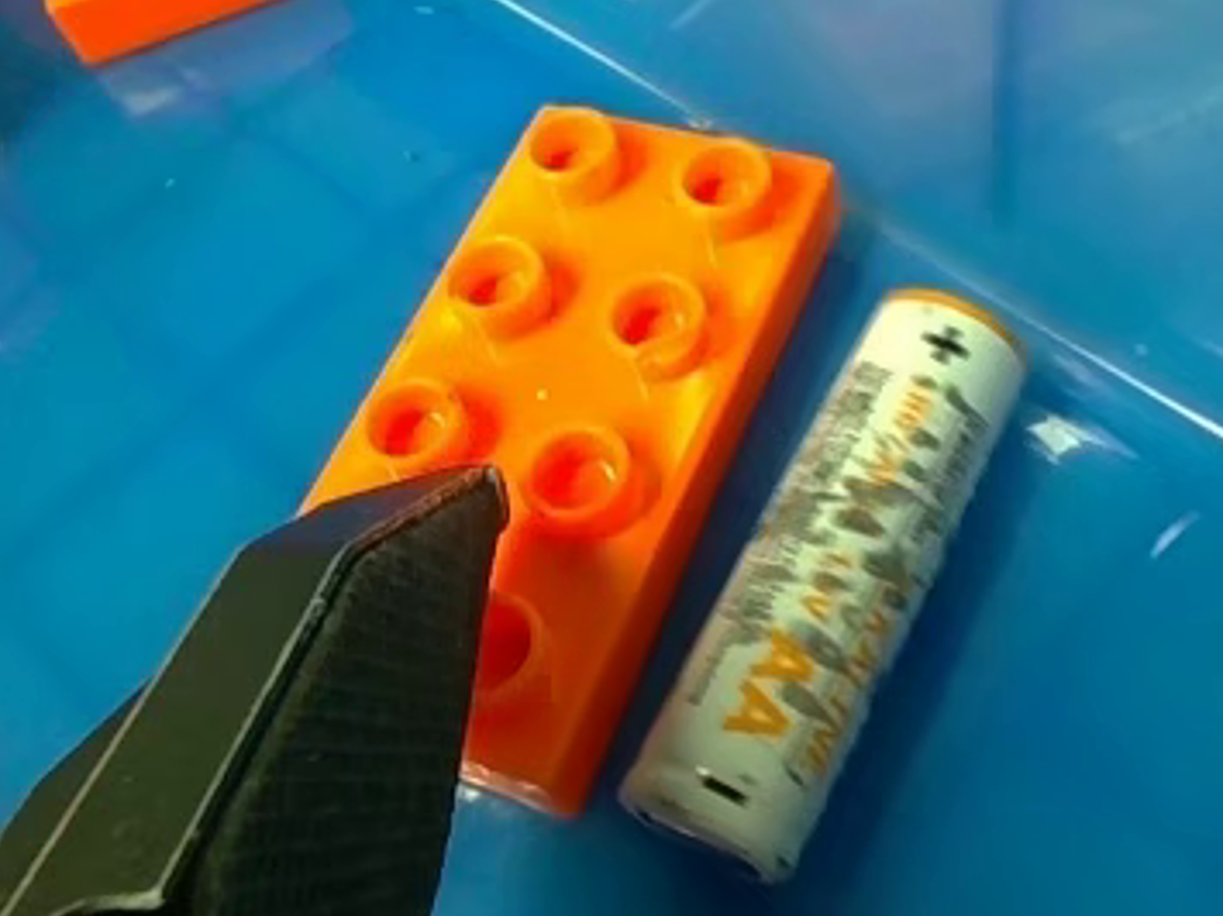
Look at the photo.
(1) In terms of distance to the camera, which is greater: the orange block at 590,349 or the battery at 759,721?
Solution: Of the orange block at 590,349 and the battery at 759,721, the more remote from the camera is the orange block.
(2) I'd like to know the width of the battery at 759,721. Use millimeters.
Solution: The battery at 759,721 has a width of 14 millimeters.
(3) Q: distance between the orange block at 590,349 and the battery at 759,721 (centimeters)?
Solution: Going straight from the orange block at 590,349 to the battery at 759,721 covers 3.8 centimeters.
